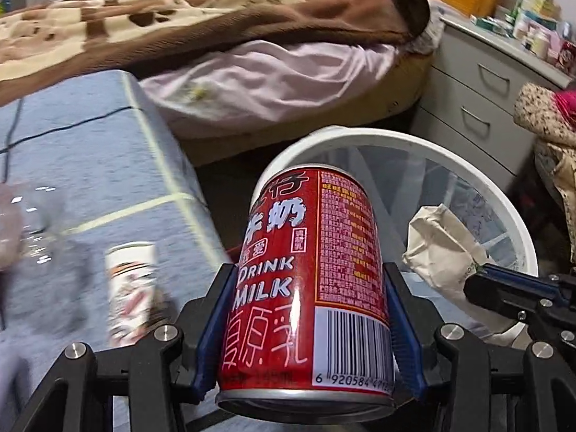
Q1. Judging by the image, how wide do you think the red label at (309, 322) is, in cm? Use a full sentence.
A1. From the image, the width of the red label at (309, 322) is estimated at 4.6 cm.

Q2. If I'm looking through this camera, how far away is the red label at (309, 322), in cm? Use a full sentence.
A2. The red label at (309, 322) sits 7.9 cm from the camera.

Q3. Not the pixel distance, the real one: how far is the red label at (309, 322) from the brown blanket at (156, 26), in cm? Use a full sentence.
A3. The Euclidean distance from the red label at (309, 322) to the brown blanket at (156, 26) measures 83.6 cm.

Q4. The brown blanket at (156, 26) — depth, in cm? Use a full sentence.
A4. The camera is separated from the brown blanket at (156, 26) by 67.2 cm.

